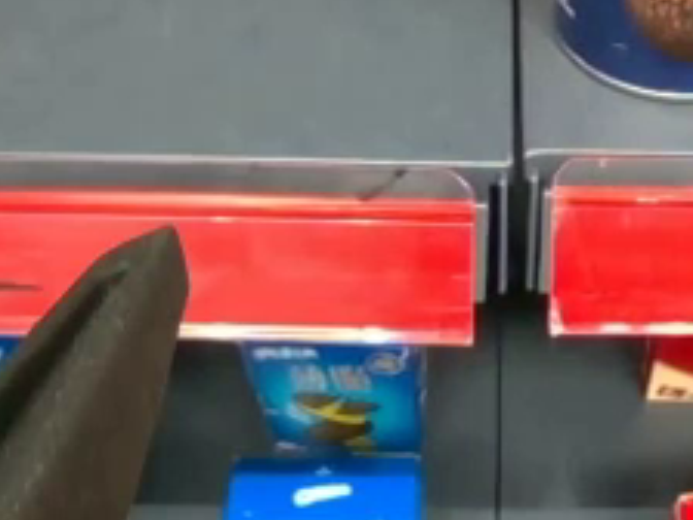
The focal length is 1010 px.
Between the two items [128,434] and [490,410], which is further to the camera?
[490,410]

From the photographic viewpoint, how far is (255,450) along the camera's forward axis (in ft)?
2.159

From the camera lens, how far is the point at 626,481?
622 millimetres

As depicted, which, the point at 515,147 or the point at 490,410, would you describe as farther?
the point at 490,410

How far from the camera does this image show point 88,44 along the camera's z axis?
0.306 metres

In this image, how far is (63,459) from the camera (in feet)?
0.306

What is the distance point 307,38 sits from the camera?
30.1cm

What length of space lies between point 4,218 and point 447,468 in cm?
42.3

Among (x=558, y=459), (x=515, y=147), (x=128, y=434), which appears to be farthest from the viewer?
(x=558, y=459)

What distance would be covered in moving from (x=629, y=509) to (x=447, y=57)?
1.348 feet

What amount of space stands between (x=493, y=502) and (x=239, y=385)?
186 mm

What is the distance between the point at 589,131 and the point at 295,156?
0.079 meters

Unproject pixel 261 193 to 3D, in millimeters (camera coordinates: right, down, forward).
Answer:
(-22, -18, 278)

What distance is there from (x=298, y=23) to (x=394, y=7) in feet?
0.095

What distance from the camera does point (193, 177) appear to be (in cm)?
27.8

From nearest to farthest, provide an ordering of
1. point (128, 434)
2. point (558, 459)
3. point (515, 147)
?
point (128, 434)
point (515, 147)
point (558, 459)

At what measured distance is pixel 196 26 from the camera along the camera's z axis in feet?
1.010

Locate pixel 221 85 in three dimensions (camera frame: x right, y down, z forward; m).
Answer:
(-0.034, -0.048, 0.292)

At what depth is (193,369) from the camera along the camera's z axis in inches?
27.56

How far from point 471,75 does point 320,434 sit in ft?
1.211

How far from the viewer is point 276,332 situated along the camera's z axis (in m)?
0.290

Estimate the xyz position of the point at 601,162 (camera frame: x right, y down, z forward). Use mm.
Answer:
(69, -26, 266)

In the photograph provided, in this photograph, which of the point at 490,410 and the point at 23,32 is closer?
the point at 23,32
